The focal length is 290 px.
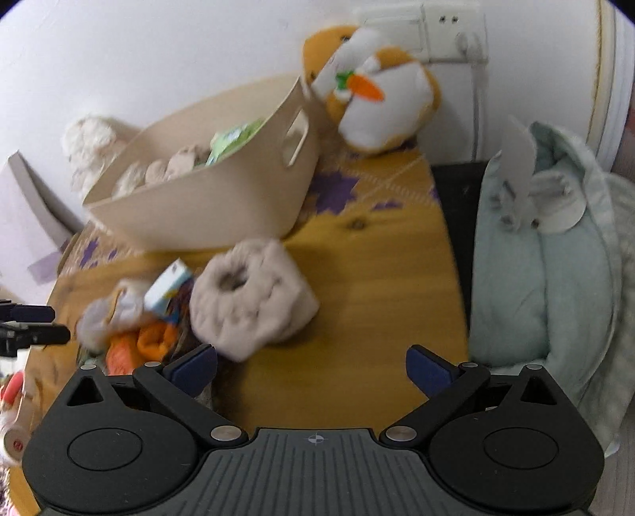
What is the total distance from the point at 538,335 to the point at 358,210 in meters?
0.237

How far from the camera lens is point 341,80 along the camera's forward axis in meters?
0.277

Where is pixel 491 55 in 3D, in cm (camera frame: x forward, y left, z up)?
(27.8, -25.2, 32.2)

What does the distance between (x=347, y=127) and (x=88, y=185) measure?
42.7 centimetres

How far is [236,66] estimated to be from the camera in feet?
1.133

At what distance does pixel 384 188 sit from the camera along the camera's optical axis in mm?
319

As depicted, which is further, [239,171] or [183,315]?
[183,315]

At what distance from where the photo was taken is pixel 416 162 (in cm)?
33.0

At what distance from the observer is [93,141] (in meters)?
0.345

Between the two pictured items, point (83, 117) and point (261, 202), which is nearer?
point (261, 202)

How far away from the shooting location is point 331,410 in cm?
20.7

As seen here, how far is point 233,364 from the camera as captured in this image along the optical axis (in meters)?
0.253

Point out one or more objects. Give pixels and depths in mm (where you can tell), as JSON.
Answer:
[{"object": "wall socket", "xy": [429, 28]}, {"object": "carrot", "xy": [373, 87], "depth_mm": 273}, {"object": "beige knitted scrunchie-like ring", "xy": [249, 298]}]

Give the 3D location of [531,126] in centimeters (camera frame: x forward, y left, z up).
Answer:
(27.1, -27.9, 19.7)

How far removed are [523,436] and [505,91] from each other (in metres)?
0.488

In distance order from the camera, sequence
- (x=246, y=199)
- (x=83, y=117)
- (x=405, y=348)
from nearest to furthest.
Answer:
1. (x=405, y=348)
2. (x=246, y=199)
3. (x=83, y=117)

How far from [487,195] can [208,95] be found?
17.09 inches

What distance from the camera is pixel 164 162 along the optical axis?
41.8 centimetres
